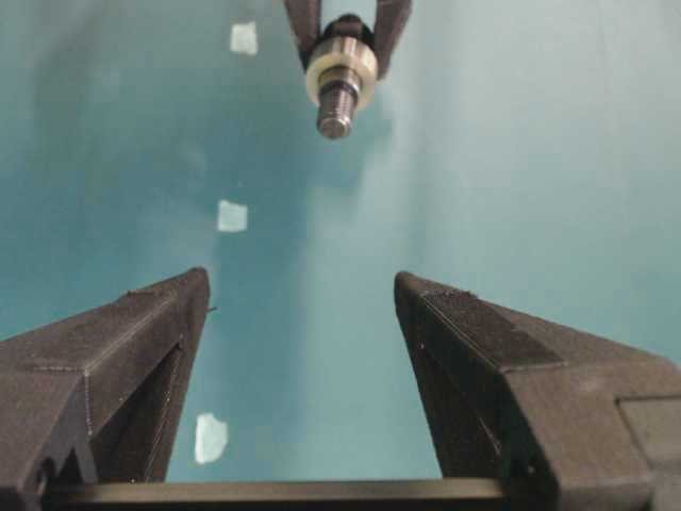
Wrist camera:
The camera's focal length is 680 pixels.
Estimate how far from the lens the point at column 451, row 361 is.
10.6cm.

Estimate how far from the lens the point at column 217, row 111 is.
29.3cm.

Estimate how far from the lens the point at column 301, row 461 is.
25.0cm.

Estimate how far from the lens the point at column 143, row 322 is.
10.5cm.

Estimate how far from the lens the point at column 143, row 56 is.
29.7cm.

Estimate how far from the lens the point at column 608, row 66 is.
33.9cm.

